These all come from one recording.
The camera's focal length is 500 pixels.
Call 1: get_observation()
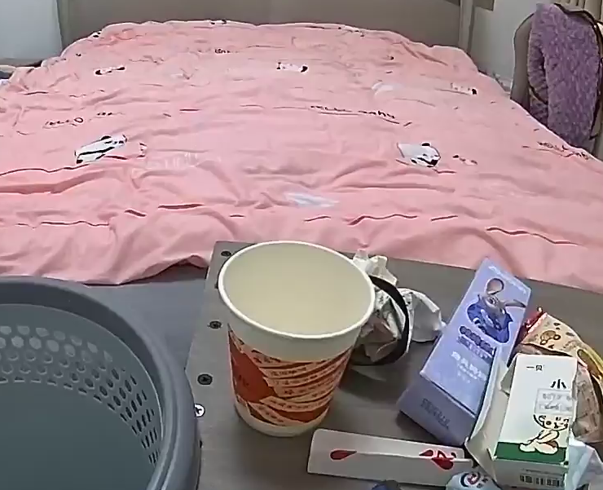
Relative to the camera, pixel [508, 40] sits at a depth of 230.6 centimeters.
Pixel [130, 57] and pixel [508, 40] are 184.7 centimeters apart.
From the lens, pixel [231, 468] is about 22.5 centimeters away.
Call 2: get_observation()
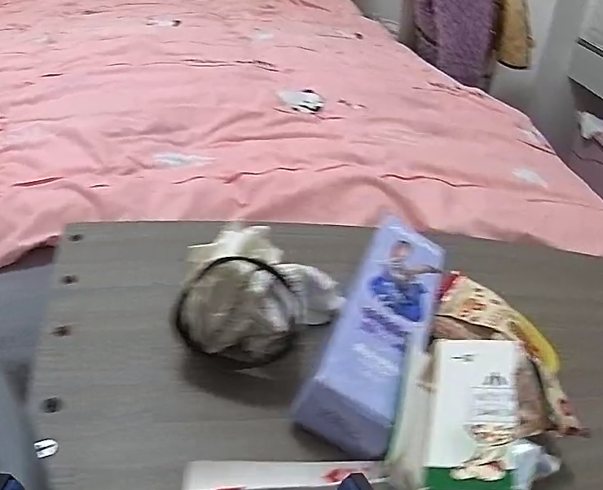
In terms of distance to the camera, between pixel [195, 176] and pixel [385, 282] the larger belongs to pixel [195, 176].
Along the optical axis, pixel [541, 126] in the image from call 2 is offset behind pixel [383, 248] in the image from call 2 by 179.9 centimeters.
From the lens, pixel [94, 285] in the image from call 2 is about 26.9 centimeters away.
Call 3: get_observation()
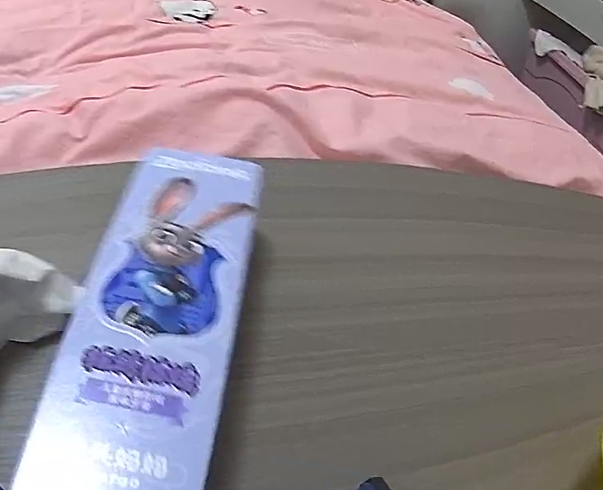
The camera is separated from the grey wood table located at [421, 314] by 19.8 centimeters.
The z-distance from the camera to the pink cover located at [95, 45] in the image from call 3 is 53.6 centimeters.
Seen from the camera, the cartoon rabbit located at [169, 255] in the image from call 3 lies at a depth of 14.3 centimeters.
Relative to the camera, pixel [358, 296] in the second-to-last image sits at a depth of 25.1 centimeters.
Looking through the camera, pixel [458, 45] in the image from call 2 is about 151.3 centimeters away.
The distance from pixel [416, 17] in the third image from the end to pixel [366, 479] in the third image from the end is 227.5 centimeters.
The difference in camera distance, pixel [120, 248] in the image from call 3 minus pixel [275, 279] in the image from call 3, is -5.0 centimeters.
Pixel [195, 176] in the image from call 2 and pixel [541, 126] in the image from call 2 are 201.5 centimeters apart.
